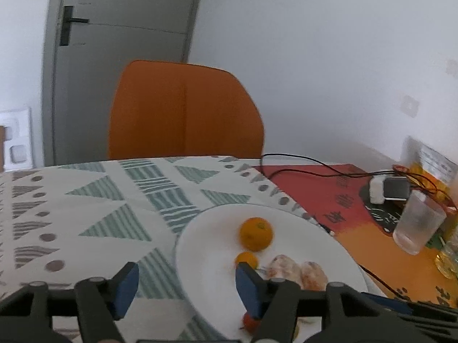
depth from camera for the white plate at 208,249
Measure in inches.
It's roughly 10.7 in from the lens.
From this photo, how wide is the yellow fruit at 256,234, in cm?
Maybe 3.8 cm.
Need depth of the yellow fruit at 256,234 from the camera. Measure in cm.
About 28.6 cm from the camera.
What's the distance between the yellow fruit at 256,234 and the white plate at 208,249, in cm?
About 5.7 cm.
